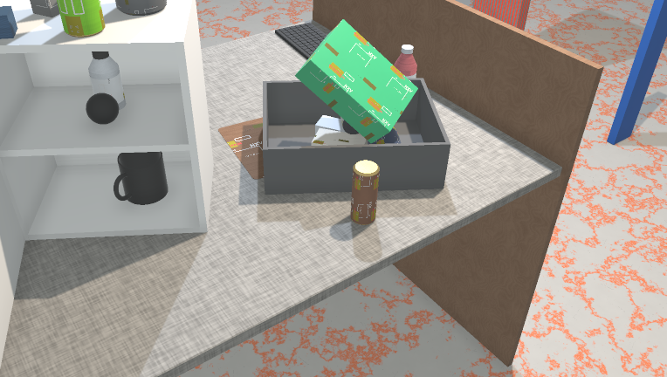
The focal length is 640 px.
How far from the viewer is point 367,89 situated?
136.4 centimetres

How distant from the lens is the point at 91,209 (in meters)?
1.330

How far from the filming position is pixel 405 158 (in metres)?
1.377

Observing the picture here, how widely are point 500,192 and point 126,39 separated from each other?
85.2 centimetres

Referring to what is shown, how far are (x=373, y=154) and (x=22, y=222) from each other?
0.716m

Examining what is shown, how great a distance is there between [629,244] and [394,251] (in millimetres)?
1545

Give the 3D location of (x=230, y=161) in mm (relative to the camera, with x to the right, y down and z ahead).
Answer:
(-243, -63, 1503)

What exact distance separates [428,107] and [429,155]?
7.39 inches

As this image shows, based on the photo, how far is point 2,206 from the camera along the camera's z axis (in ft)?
3.768

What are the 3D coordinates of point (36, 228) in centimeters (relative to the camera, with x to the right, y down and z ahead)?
(-59.7, 8.0, 128.1)

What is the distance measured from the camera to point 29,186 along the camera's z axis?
1282 millimetres

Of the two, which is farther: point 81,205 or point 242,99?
point 242,99

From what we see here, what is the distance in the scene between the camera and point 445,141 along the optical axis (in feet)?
4.501

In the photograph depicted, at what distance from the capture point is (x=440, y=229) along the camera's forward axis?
1.330 meters

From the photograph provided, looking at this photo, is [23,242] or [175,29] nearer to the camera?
[175,29]

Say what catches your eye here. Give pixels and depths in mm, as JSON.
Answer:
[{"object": "mug", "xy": [141, 180], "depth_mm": 1309}, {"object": "bottle", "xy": [106, 77], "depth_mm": 1210}, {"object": "box", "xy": [357, 82], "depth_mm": 1356}, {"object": "can", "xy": [364, 192], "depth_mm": 1276}]

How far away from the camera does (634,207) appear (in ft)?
8.611
